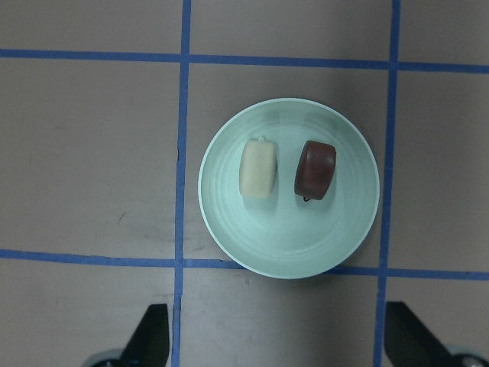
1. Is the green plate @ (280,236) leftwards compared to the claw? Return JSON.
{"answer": false}
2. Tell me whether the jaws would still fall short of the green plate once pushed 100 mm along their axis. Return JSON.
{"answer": true}
